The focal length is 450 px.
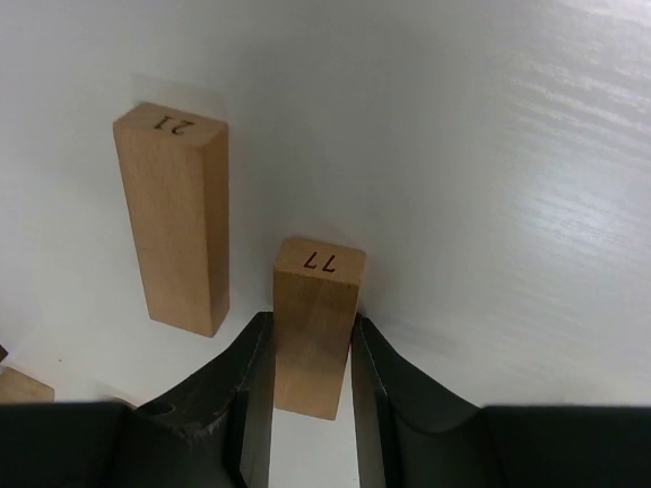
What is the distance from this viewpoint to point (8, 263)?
0.180 metres

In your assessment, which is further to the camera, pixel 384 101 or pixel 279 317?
pixel 279 317

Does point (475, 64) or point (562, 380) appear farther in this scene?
point (562, 380)

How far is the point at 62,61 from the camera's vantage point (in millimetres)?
114

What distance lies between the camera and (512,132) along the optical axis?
9.7 cm

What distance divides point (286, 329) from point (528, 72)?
0.300 feet

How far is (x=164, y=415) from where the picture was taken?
0.217 feet

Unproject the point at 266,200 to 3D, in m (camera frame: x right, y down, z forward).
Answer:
(-0.017, -0.012, 0.126)

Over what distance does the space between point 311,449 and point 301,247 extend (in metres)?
0.134

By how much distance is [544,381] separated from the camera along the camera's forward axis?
143 millimetres

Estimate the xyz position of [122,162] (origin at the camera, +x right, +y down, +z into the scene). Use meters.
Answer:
(-0.051, -0.021, 0.111)

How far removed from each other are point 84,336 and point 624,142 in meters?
0.215

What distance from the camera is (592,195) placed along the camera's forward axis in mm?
101

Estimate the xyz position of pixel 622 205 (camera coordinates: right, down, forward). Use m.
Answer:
(0.067, -0.009, 0.101)

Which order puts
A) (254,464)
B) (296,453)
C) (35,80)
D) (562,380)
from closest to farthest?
1. (254,464)
2. (35,80)
3. (562,380)
4. (296,453)

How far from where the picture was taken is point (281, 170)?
0.118 meters

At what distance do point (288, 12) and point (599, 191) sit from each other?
7.9cm

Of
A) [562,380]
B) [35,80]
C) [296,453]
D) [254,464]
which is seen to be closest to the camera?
[254,464]

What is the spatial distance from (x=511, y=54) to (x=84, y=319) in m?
0.190

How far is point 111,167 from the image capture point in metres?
0.133

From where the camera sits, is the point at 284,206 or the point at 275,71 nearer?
the point at 275,71

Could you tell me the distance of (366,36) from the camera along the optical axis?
0.304 feet

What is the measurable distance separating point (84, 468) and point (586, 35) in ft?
0.327
